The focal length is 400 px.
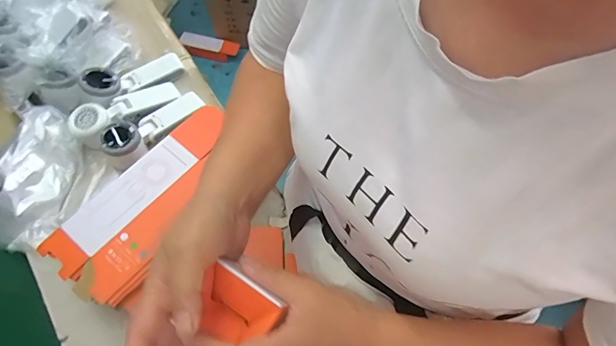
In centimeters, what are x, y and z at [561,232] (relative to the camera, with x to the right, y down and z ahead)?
(12.0, 2.8, 18.1)

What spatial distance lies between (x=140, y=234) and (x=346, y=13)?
39.1 centimetres

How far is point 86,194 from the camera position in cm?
59.7

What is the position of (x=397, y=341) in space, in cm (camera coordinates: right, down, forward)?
(6.8, 12.7, 29.2)

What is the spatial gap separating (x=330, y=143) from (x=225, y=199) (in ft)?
0.350

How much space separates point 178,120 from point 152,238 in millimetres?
216

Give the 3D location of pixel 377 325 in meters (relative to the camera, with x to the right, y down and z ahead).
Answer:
(0.052, 0.115, 0.294)

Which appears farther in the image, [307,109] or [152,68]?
[152,68]

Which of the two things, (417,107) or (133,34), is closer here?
(417,107)

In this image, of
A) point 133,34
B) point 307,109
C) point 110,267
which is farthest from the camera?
point 133,34

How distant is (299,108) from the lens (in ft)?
0.871

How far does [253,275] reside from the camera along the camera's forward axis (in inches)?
11.62

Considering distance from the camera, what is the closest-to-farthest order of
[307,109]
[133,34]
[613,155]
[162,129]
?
1. [613,155]
2. [307,109]
3. [162,129]
4. [133,34]

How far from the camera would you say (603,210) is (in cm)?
16.8

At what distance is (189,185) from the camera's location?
0.533m

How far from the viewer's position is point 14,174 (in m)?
0.551

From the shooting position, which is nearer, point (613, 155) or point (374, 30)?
point (613, 155)

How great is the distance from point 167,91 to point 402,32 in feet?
1.776

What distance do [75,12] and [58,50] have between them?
69mm

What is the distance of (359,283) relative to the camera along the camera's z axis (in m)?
0.376

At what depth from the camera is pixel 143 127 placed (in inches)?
24.42

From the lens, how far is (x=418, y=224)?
0.219 m

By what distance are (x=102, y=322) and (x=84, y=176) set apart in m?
0.216
